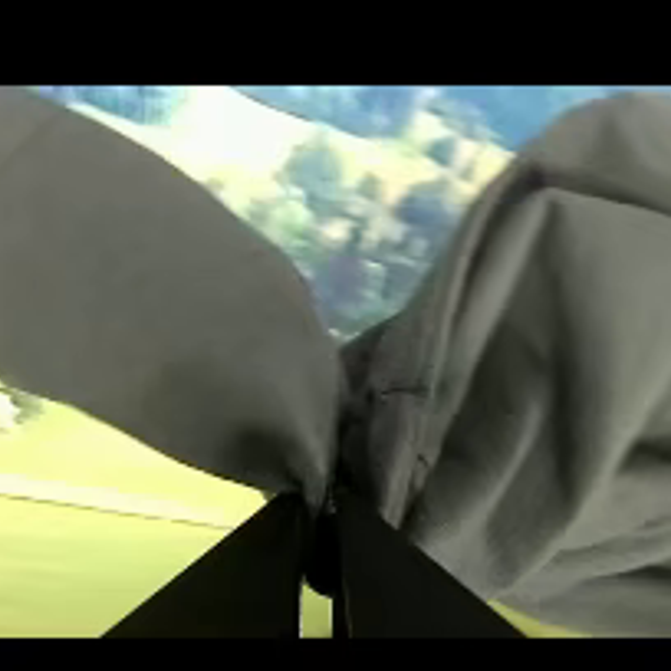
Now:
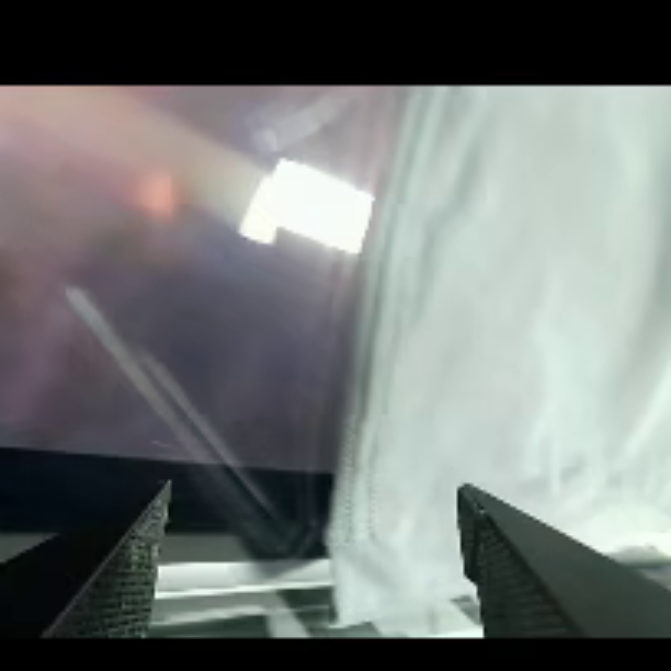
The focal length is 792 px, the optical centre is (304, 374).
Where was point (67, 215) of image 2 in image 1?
out of view
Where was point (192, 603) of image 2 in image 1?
out of view
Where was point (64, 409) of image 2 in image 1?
out of view
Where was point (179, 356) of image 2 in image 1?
out of view
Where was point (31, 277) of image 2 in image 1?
out of view
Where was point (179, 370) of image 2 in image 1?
out of view
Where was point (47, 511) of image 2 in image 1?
out of view
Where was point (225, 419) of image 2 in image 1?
out of view
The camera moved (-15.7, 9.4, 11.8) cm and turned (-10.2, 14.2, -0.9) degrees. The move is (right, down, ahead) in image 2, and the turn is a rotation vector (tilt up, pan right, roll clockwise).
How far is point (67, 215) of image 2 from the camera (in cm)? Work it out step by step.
Same point in image 1: out of view, so can't triangulate
Depth by eye ~ 14.9 cm
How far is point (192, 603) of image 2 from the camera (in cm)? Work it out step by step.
Same point in image 1: out of view, so can't triangulate
Depth by eye ~ 23.6 cm
